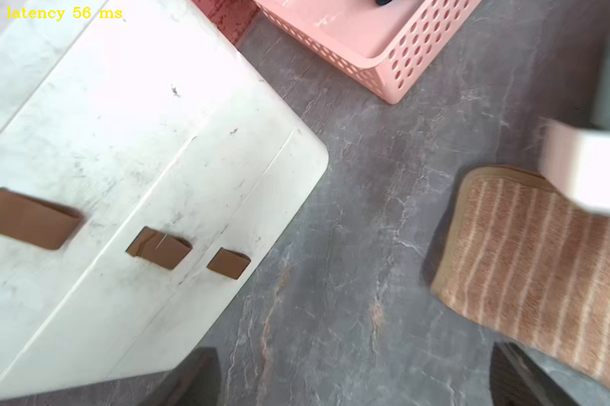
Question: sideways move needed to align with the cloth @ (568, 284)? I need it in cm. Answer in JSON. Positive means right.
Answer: {"right_cm": 16.0}

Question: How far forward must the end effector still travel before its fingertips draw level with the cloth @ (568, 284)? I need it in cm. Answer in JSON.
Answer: {"result_cm": 12.5}

